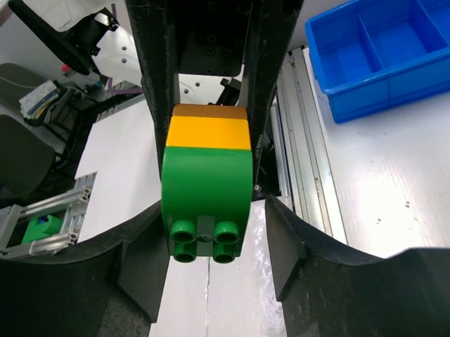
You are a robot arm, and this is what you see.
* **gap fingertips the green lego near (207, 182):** 6 centimeters
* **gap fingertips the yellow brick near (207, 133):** 5 centimeters
